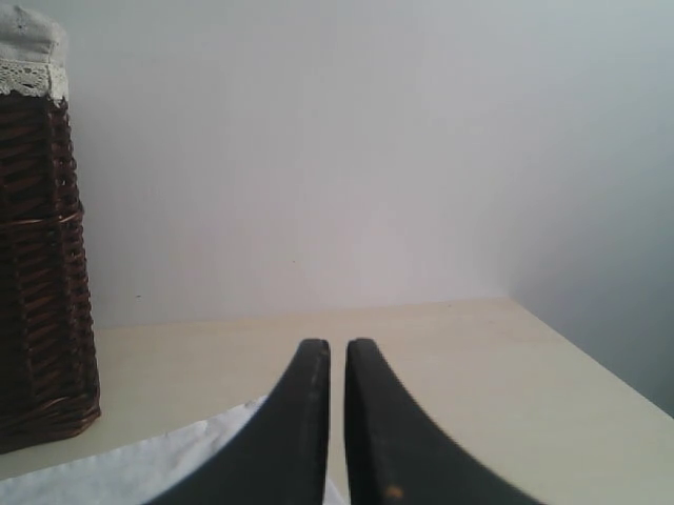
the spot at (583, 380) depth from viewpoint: 58.5 centimetres
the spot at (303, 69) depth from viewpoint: 63.6 centimetres
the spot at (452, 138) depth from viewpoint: 69.9 centimetres
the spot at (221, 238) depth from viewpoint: 68.5 centimetres
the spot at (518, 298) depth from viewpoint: 80.2 centimetres
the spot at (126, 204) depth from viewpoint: 64.8 centimetres
